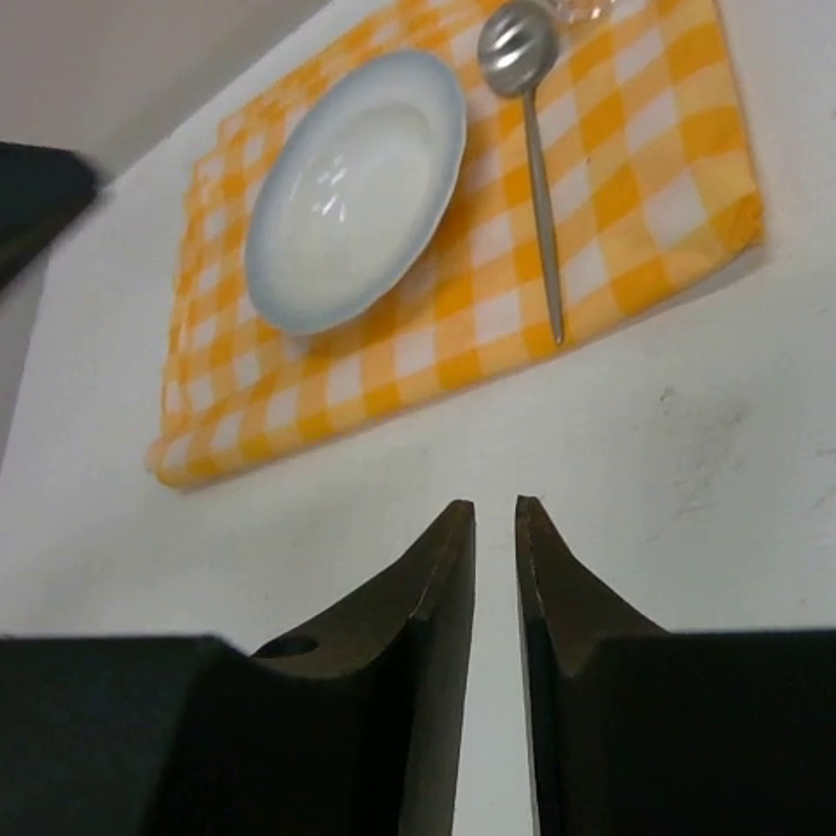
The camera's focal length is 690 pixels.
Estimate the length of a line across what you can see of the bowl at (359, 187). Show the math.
Physical size: about 17.5 cm
Opposite edges: (276, 326), (437, 59)
Size in the image = sqrt((437 - 276)^2 + (326 - 59)^2) = 312 px
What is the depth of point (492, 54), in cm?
38.1
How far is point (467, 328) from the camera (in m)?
0.345
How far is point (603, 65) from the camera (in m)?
0.339
